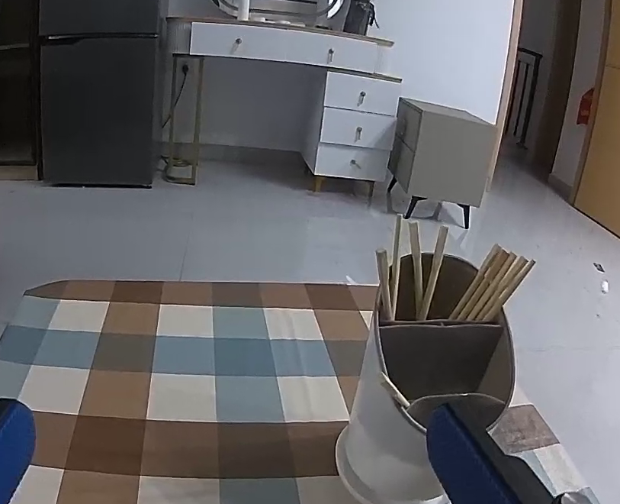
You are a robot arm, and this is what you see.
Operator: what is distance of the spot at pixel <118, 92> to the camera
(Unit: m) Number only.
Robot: 1.63
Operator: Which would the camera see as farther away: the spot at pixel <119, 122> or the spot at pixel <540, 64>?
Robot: spot at pixel <540, 64>
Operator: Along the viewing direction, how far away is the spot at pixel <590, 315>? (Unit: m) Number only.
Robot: 1.46
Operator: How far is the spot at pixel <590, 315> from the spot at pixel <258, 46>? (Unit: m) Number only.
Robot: 1.58
